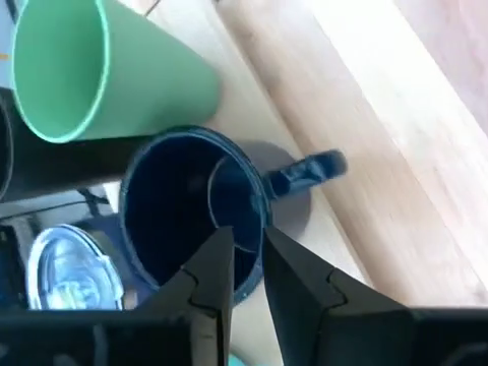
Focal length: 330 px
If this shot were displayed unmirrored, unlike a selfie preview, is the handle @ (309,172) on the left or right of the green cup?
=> Right.
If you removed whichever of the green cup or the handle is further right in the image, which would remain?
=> The green cup.
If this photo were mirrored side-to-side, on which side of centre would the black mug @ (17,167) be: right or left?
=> Right.
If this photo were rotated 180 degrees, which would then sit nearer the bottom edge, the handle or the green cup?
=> The green cup.
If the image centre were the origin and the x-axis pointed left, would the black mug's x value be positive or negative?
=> Positive.
